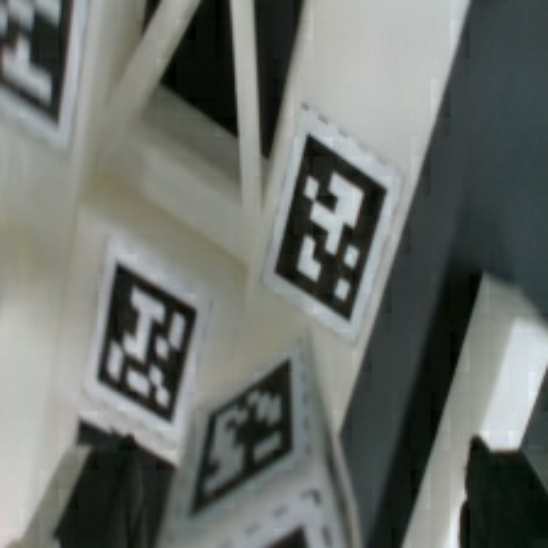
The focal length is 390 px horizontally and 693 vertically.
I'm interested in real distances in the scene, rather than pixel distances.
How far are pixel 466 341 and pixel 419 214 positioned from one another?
0.050 m

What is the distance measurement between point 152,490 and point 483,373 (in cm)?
18.2

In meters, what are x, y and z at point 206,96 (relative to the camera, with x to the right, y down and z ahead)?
(-0.033, -0.045, 0.179)

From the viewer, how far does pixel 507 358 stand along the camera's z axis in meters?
0.178

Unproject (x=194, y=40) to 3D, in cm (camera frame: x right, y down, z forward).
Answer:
(-3.7, -5.8, 17.4)

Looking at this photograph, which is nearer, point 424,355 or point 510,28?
point 510,28

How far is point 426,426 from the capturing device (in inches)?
8.61

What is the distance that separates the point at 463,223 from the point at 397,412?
0.220 ft

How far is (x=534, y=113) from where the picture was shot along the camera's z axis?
0.604ft

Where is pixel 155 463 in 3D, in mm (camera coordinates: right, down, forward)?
(-70, 63, 222)

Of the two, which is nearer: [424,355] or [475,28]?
[475,28]

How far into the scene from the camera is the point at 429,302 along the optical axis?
7.99 inches

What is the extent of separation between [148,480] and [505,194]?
8.27 inches

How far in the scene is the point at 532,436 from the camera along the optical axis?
0.727 feet

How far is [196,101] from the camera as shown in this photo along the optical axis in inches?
7.08

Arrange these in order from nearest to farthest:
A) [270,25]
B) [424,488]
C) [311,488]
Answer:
[311,488]
[270,25]
[424,488]

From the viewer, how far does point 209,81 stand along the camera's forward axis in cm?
17.8

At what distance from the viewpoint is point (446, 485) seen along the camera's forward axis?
0.206 m

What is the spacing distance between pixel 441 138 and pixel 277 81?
0.080 m

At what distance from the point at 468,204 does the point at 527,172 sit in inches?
1.14

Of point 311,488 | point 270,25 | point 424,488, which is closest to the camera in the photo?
point 311,488

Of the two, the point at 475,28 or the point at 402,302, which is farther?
the point at 402,302

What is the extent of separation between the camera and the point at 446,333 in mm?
207
